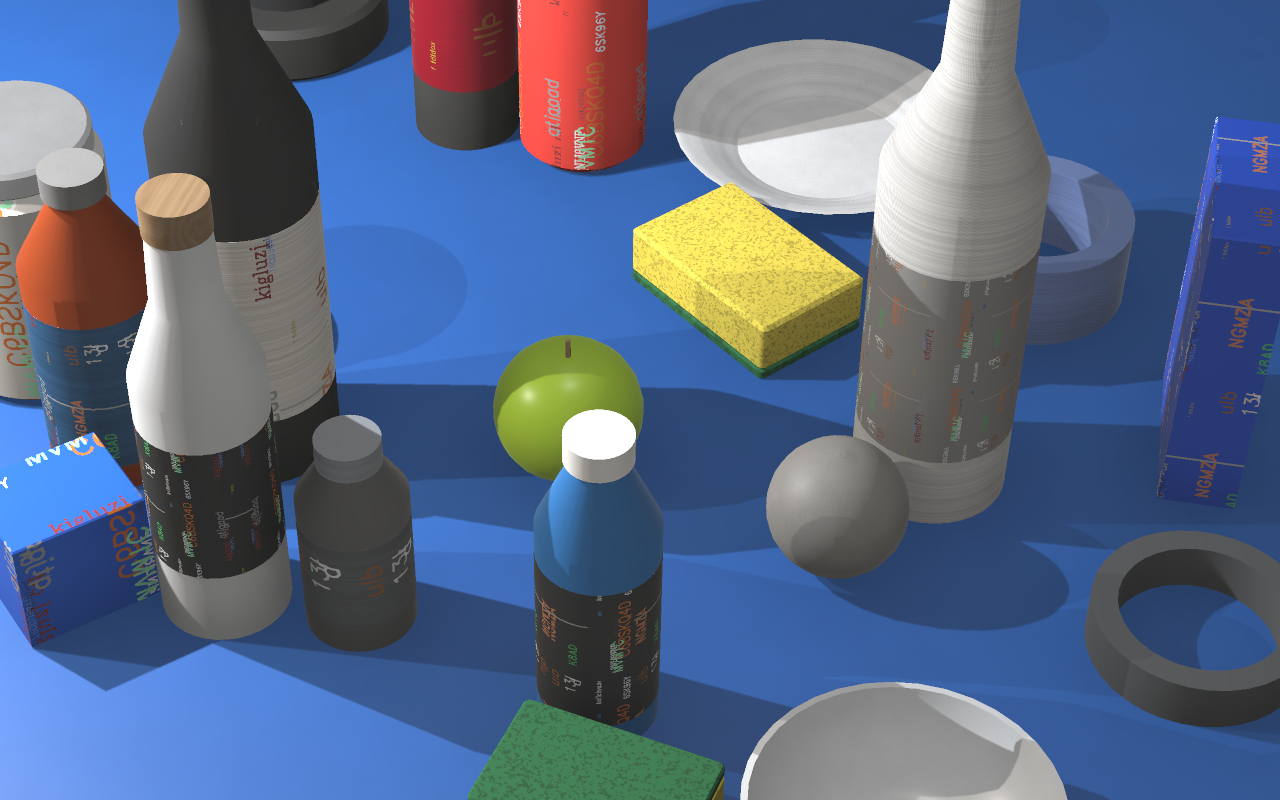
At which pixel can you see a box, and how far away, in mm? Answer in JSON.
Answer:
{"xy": [71, 540], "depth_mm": 1105}

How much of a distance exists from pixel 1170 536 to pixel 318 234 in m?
0.420

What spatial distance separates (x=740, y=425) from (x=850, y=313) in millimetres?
94

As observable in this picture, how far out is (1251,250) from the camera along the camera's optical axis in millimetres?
1106

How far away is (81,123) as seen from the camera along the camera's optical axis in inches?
47.02

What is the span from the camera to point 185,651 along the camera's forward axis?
3.707 feet

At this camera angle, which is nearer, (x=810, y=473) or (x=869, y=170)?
(x=810, y=473)

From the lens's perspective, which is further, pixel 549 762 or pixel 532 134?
pixel 532 134

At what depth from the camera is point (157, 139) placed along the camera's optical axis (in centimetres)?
109.6

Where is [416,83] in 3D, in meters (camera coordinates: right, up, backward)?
(-0.127, 0.180, -1.412)

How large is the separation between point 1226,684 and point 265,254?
468 millimetres

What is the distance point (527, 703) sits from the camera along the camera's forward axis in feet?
3.501

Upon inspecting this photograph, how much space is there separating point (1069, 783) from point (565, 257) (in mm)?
429

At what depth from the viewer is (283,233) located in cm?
112.1

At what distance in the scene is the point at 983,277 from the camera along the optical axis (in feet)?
3.604

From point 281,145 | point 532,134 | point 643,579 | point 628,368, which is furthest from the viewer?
point 532,134

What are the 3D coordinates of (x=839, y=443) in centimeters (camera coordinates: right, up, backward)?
(9.2, -2.0, -114.3)

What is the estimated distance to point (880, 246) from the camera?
3.666 ft
